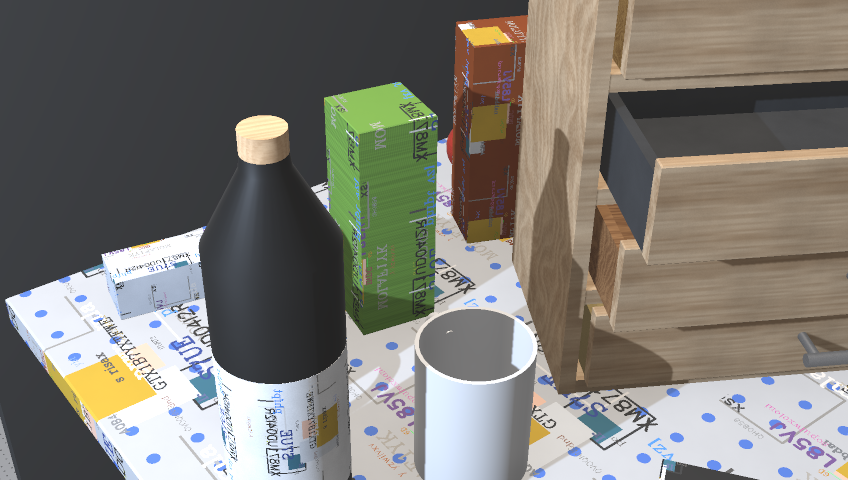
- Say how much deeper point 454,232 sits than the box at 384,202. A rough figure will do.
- 204 mm
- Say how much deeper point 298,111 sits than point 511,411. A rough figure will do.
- 469 mm
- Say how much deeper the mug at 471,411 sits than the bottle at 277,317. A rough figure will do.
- 108 mm
